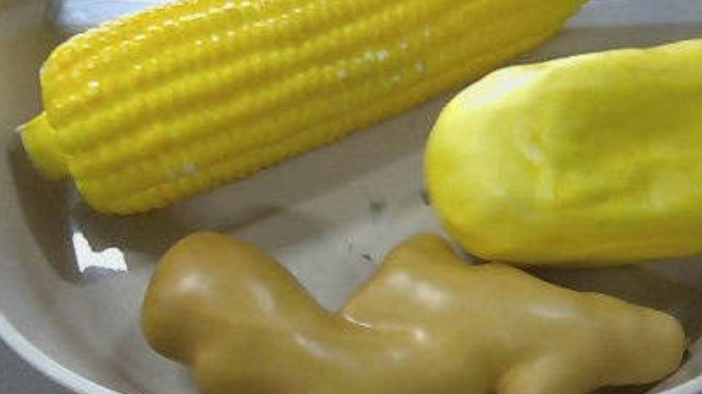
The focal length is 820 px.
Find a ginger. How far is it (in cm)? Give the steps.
Position in the image: (438, 331)
Edges: (148, 340), (683, 344)
Apparent size = √((683 - 148)² + (344 - 340)²) = 535 px
Real size ≈ 12.6 cm
Distance from the camera = focal length × real size / apparent size = 820 × 12.6 / 535 = 19.3 cm
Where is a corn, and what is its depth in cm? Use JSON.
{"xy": [192, 92], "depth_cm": 20.1}
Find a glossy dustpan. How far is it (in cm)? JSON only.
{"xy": [57, 273], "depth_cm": 21.3}
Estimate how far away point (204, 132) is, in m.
0.204
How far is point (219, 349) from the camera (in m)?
0.185
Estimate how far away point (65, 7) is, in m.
0.248
